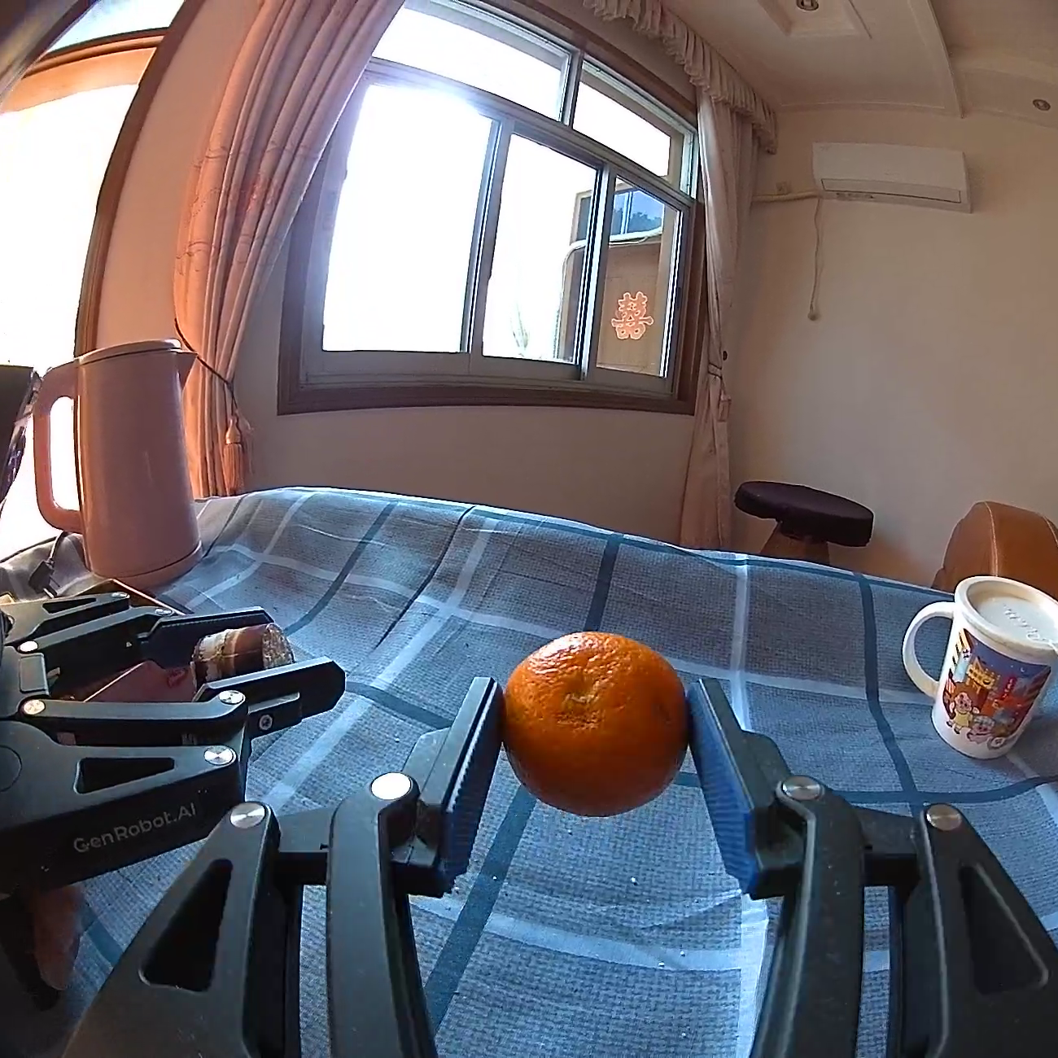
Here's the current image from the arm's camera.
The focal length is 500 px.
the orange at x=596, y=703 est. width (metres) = 0.042
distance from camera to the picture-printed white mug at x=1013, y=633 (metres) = 0.214
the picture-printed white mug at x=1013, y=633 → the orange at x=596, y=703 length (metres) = 0.270
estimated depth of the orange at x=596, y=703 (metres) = 0.105
